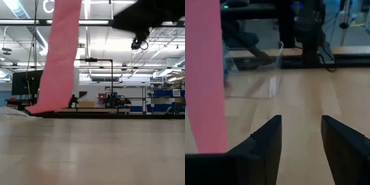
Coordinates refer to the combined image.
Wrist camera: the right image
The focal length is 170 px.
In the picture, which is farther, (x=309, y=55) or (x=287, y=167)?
(x=309, y=55)

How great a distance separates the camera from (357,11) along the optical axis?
3.723 meters

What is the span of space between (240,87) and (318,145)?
0.303 metres

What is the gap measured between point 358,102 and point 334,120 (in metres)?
0.383

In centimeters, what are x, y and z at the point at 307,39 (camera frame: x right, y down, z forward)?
(9.4, -16.8, 52.6)

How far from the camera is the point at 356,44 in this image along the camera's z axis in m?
2.651

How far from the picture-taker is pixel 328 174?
29.1 centimetres

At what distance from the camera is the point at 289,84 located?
524 millimetres

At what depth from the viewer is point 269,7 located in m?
0.860

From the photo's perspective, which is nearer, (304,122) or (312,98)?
(304,122)

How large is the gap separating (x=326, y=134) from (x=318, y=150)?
261 mm

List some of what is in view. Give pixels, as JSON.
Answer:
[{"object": "strip", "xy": [197, 77]}]

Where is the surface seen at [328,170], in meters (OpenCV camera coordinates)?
(0.093, 0.142, 0.297)

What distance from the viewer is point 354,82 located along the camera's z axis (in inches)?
19.59

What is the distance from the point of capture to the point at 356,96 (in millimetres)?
448

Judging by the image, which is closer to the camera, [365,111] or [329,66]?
[365,111]

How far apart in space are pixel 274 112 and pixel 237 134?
107 mm

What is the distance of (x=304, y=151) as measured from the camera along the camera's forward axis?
333 mm
